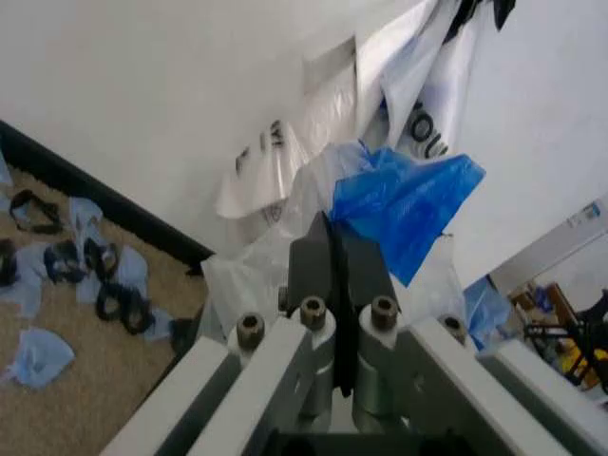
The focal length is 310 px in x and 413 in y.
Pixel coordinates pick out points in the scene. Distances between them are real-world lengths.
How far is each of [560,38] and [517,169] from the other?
0.180 metres

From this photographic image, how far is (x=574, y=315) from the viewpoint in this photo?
358.8 cm

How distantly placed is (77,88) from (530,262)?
176.31 inches

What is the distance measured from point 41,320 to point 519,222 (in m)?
0.859

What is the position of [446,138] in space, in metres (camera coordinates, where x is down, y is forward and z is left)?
(-0.095, 0.425, -0.198)

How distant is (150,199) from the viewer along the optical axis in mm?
537

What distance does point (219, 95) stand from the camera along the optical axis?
0.447m

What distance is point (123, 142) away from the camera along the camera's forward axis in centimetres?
47.4

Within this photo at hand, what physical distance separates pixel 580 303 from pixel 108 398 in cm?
483.2

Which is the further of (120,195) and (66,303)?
(120,195)

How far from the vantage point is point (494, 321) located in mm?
1096

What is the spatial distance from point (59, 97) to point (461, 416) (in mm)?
550

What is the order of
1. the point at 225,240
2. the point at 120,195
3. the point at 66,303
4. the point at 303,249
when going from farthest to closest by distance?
the point at 225,240 > the point at 120,195 > the point at 66,303 > the point at 303,249

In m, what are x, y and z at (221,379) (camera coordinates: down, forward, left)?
(0.026, 0.071, 0.019)

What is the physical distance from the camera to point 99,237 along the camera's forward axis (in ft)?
1.671

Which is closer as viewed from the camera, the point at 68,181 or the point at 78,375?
the point at 78,375

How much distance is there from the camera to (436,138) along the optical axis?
1.383 ft

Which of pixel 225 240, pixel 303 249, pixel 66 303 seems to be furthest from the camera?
pixel 225 240

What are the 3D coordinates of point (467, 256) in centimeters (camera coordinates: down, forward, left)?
(4.5, 70.4, -37.6)

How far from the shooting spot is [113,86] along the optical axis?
42.7cm

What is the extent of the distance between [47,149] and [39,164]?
0.88 inches

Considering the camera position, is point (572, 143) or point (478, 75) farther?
point (572, 143)

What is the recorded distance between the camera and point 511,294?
3840 mm
